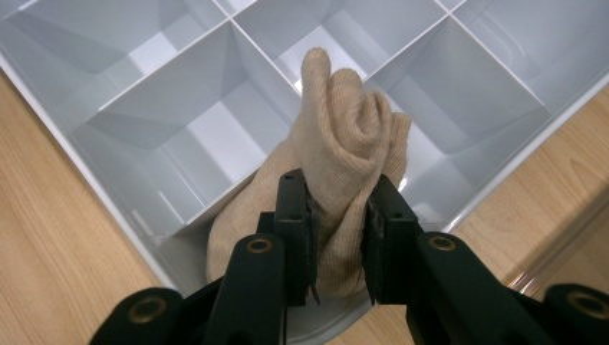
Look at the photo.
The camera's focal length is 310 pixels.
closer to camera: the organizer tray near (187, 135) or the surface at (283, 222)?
the surface at (283, 222)
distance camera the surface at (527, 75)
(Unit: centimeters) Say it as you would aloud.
nineteen centimetres
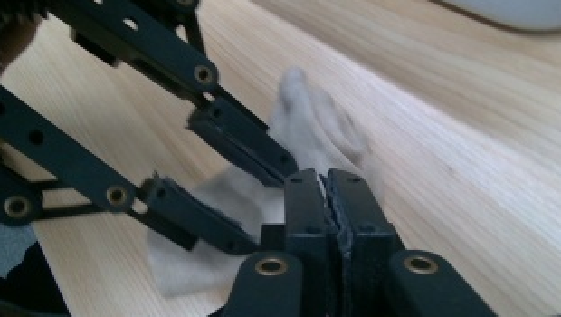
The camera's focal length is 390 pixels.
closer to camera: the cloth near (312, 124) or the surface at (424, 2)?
the cloth near (312, 124)
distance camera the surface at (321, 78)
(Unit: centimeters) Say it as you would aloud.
nineteen centimetres
